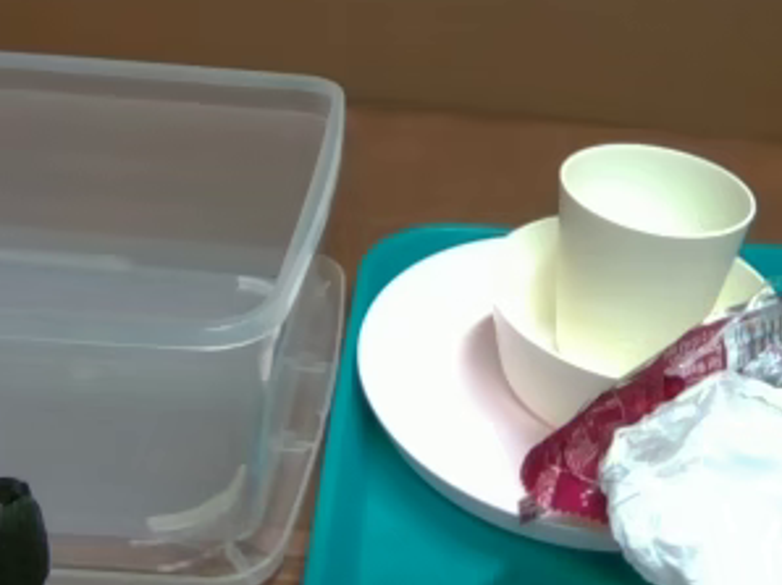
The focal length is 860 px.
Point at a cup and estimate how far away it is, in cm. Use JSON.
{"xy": [652, 205], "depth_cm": 35.0}
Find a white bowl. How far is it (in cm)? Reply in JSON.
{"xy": [552, 384], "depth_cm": 31.6}
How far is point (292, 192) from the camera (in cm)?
39.6
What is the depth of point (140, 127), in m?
0.386
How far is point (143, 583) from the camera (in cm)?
26.5
